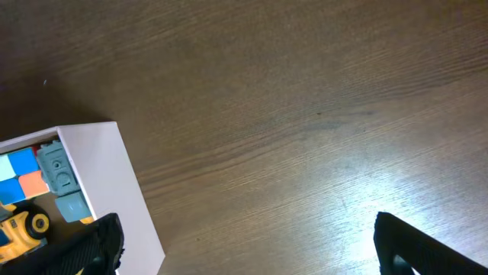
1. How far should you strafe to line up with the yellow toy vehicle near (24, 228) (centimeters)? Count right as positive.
-24.2
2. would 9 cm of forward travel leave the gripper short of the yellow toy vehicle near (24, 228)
Yes.
